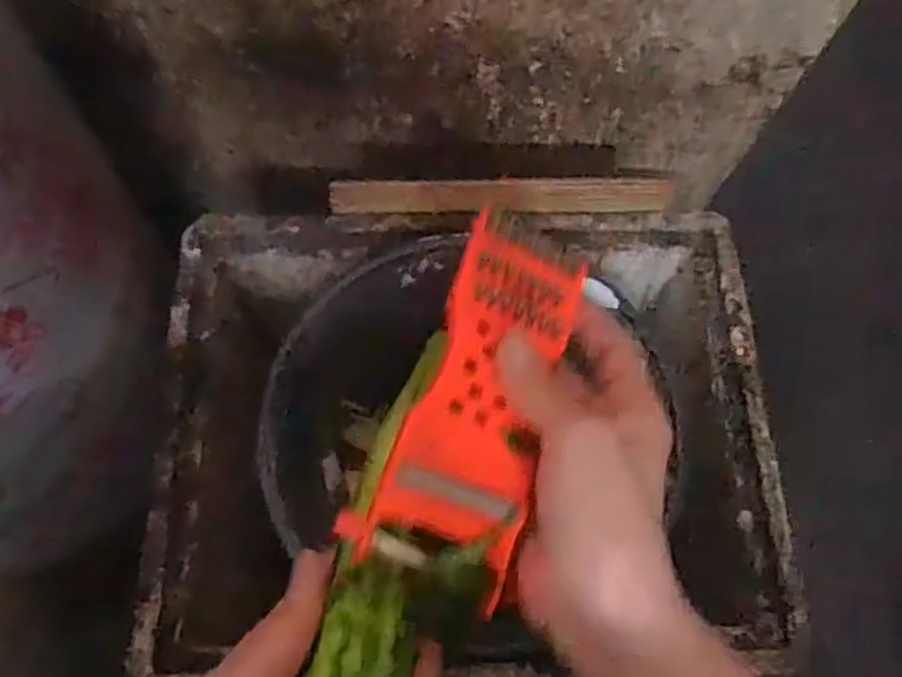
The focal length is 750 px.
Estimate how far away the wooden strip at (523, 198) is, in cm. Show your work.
Opposite edges: (328, 195), (672, 195)
Actual size ~ 21.1 cm
Apparent size = 672 - 328 = 344 px
Distance = focal length * actual size / apparent size = 750 * 21.1 / 344 = 46.0 cm
